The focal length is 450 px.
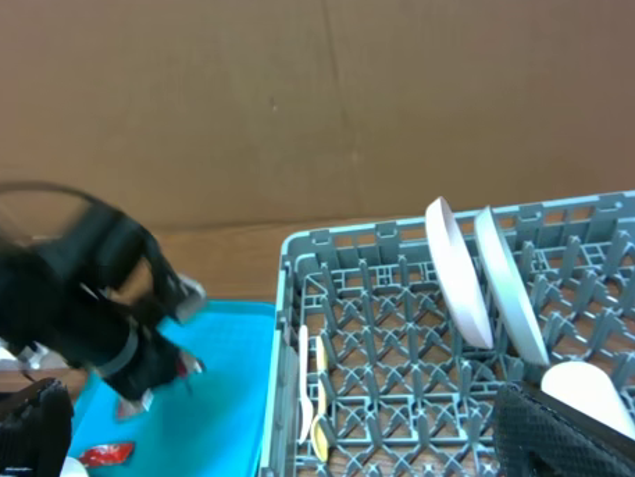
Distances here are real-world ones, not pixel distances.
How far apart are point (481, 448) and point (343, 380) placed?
177mm

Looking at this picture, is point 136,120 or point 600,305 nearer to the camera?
point 600,305

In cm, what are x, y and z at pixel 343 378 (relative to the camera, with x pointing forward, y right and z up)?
(60.3, 3.4, -18.6)

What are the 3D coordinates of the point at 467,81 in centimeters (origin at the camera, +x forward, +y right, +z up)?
(59.9, 19.2, 20.3)

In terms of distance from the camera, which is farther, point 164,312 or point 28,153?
point 28,153

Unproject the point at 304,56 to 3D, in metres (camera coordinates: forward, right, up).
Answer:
(0.597, -0.018, 0.241)

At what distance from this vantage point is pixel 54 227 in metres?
0.968

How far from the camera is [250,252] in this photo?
80.8 cm

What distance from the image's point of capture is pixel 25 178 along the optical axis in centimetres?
86.2

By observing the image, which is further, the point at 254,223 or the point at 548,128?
the point at 254,223

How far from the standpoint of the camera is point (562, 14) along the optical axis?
1.730 ft

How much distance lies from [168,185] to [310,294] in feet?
1.132

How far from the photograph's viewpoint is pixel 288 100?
0.651 m

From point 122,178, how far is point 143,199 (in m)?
0.057

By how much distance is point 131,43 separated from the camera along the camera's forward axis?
61.2cm

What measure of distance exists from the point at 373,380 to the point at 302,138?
36.7cm

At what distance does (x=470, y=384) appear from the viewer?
0.558m

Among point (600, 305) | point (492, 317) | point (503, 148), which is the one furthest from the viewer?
point (503, 148)

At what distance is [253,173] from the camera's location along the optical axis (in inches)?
30.11

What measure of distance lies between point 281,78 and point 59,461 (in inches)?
23.64

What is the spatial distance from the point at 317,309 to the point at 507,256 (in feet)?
0.981

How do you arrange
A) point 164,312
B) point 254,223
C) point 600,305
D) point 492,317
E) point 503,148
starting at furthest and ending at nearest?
point 254,223
point 503,148
point 600,305
point 492,317
point 164,312

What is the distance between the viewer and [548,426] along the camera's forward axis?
80mm
